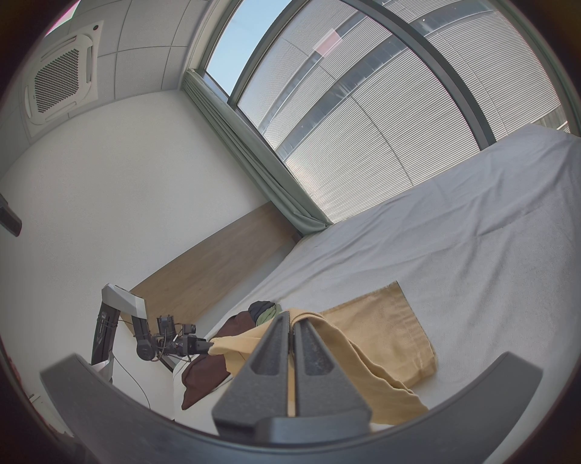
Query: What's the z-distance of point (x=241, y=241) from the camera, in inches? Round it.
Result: Looks like 47 in.
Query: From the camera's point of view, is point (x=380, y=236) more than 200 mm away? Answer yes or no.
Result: Yes
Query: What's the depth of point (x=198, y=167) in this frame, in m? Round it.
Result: 1.20 m.
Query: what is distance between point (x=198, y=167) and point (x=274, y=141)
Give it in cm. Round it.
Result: The distance is about 72 cm.
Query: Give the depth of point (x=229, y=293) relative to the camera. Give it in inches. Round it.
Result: The depth is 39 in.
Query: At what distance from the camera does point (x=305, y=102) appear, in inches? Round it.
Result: Maybe 40 in.
